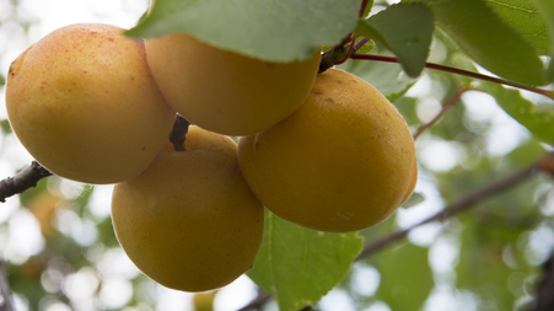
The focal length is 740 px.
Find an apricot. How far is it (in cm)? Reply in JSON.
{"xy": [333, 157], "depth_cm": 19.7}
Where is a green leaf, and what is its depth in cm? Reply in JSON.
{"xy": [468, 19], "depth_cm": 17.8}
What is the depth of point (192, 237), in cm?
21.5
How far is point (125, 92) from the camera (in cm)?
19.4
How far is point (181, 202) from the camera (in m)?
0.214
